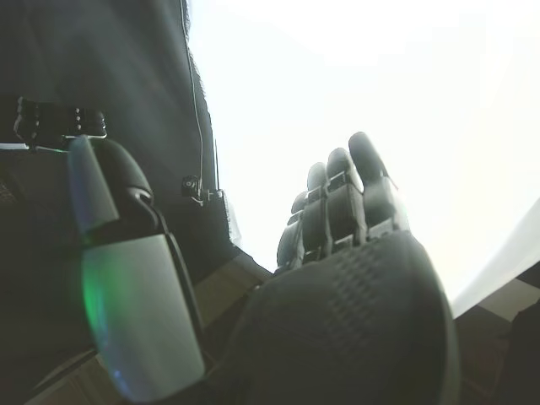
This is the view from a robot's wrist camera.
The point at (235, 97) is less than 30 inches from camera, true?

Yes

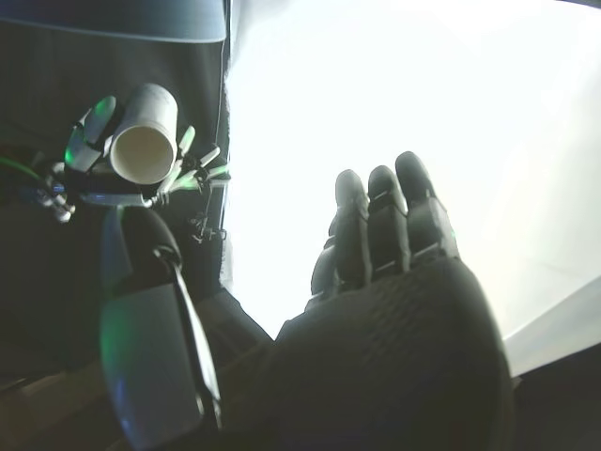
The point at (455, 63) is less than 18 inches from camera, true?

Yes

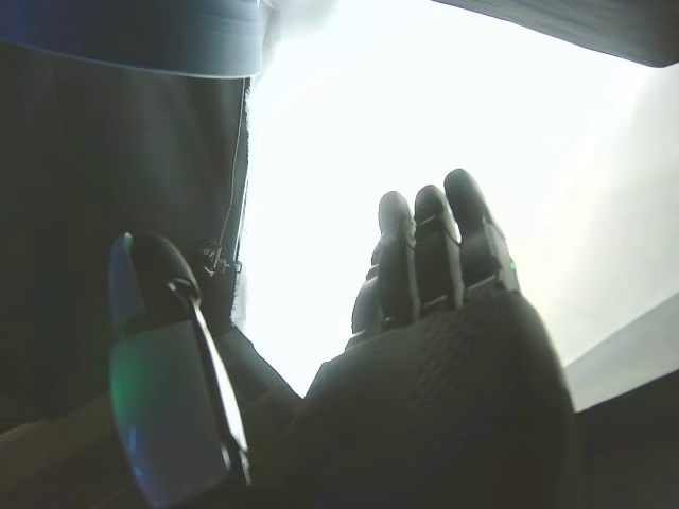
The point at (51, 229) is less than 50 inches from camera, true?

Yes

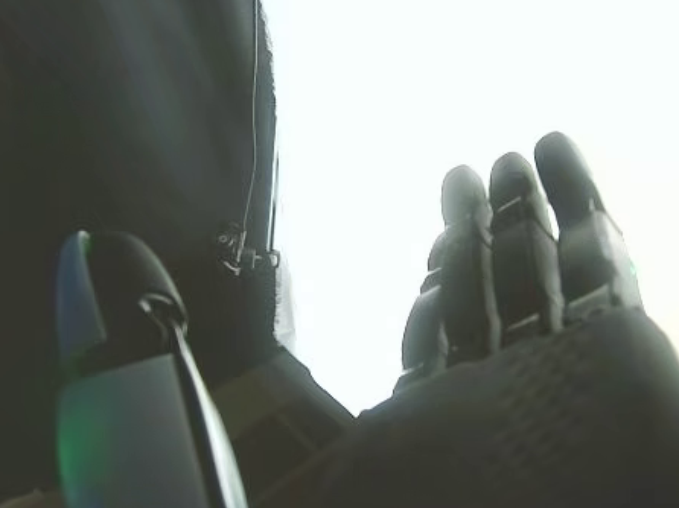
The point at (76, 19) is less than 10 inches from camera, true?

No

